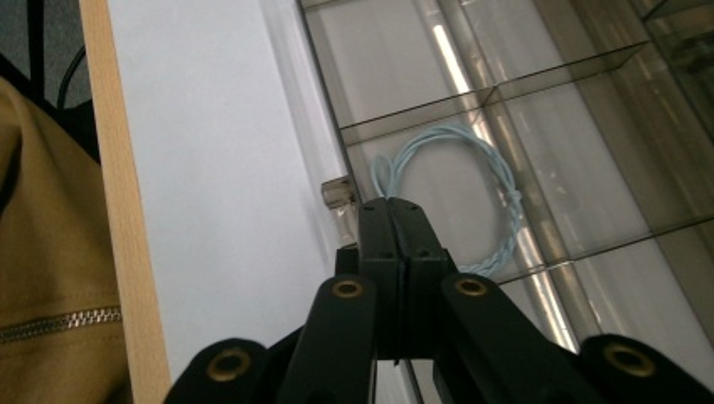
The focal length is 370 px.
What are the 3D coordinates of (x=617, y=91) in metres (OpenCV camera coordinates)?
(0.116, -0.049, 0.162)

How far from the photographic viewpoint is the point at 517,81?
0.165 m

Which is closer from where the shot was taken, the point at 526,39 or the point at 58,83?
the point at 526,39

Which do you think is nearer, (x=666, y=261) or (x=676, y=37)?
(x=676, y=37)

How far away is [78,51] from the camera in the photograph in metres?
0.910

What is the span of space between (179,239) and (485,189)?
129 millimetres

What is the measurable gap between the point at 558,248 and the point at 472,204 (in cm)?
3.9

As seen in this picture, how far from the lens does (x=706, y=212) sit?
15.0 centimetres

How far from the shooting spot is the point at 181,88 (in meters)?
0.165

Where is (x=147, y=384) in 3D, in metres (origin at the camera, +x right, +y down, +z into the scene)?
(-0.088, 0.077, 0.153)

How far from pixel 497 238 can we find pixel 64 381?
20.1cm

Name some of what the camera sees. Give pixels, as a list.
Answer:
- light blue coiled cable [458,169]

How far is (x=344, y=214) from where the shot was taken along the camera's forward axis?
15.2 cm

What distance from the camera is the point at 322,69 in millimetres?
167

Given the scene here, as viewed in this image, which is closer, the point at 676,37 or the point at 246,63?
the point at 676,37

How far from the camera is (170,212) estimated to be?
0.500ft

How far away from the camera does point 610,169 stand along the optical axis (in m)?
0.157

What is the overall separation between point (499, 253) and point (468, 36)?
0.334 feet
